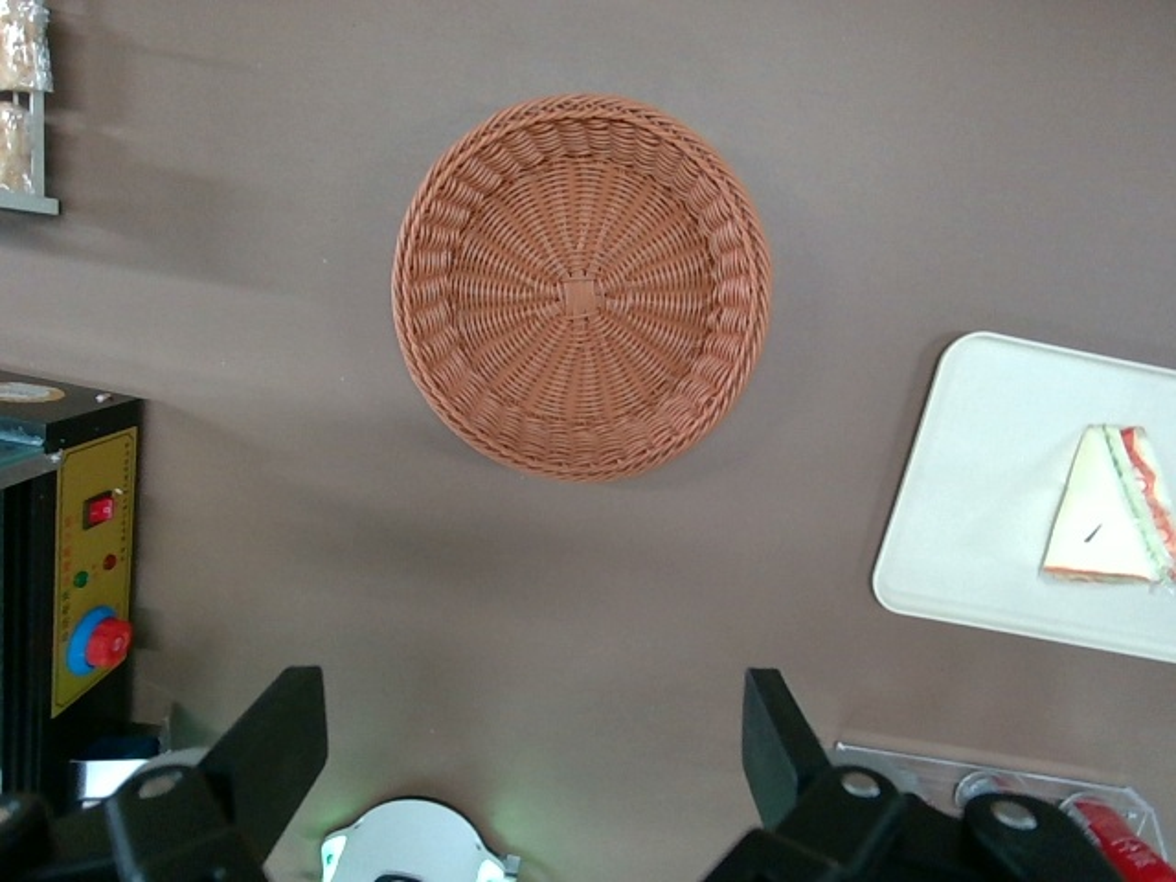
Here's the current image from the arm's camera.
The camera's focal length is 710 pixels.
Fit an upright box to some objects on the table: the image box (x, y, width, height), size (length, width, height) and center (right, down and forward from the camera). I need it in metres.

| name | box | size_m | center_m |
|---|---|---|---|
| round wicker basket | [391, 96, 379, 385] | [0.284, 0.283, 0.059] | [-0.004, -0.116, 0.581] |

